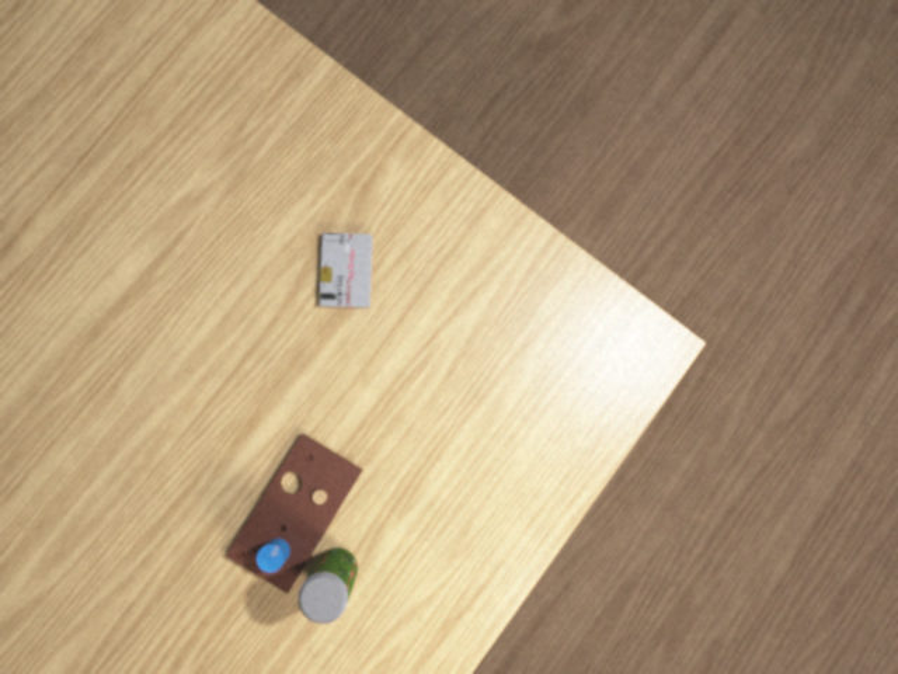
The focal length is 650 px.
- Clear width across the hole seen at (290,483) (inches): 1
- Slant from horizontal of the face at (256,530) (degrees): 0
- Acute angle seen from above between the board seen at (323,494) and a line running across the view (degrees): 59
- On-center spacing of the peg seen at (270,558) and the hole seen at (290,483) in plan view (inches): 3
